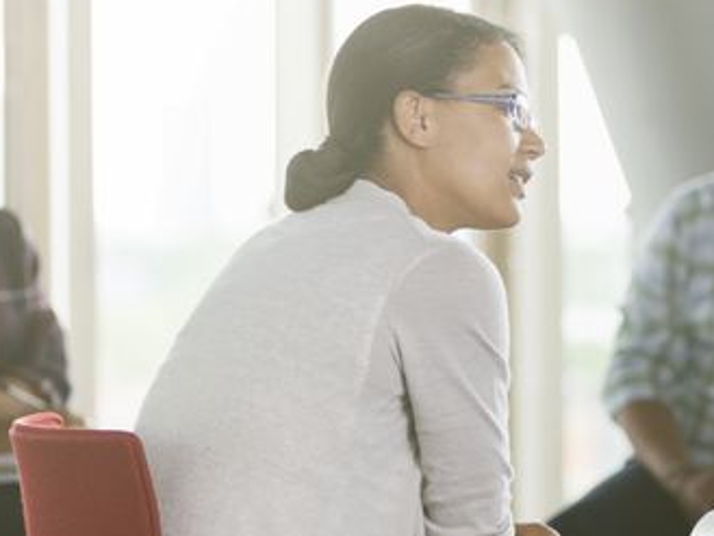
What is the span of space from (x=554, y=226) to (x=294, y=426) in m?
7.09

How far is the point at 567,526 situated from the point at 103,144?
11.4ft

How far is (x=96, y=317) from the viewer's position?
390 inches

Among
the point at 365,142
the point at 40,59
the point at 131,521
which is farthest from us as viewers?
the point at 40,59

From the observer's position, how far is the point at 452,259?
3.85 metres

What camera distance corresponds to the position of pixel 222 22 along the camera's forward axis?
403 inches

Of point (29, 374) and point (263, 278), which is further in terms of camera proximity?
point (29, 374)

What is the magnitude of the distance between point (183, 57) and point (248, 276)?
6.22m

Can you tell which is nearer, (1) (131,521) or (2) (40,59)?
(1) (131,521)

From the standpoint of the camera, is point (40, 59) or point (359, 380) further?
point (40, 59)

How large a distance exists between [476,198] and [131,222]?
583 cm

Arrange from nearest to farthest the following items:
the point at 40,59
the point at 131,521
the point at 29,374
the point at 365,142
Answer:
1. the point at 131,521
2. the point at 365,142
3. the point at 29,374
4. the point at 40,59

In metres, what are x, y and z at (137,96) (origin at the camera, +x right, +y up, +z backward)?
(-0.59, 0.46, -10.03)

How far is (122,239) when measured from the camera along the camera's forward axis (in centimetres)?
1001

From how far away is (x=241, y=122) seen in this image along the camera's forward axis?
33.7 ft

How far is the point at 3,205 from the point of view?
974 centimetres

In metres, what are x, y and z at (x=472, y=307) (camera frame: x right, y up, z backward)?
(0.12, -0.04, -3.81)

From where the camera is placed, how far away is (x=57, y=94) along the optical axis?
9859 mm

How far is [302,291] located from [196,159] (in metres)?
6.35

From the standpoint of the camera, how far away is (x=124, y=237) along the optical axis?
10.0 metres

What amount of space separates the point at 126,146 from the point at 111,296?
0.41 m

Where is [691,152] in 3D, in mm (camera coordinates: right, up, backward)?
(767, 264, -8462)

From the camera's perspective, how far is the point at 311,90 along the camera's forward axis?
1024 cm
